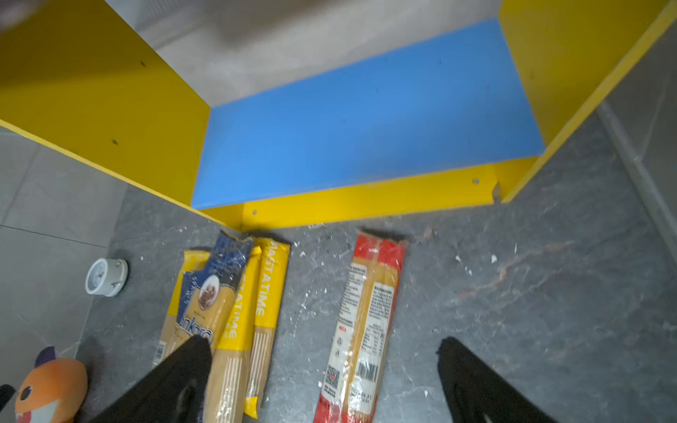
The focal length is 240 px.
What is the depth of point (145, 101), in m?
0.35
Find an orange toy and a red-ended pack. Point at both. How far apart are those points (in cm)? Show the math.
Orange toy: pixel (53, 390), depth ≈ 46.1 cm
Red-ended pack: pixel (349, 395), depth ≈ 33.3 cm
Gap across the image ≈ 57.2 cm
Depth gap = 46.1 − 33.3 = 12.8 cm
Distance = √(gap across the image² + depth gap²) = √(57.2² + 12.8²) = 58.6 cm
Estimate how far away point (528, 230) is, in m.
0.35
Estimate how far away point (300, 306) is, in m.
0.43
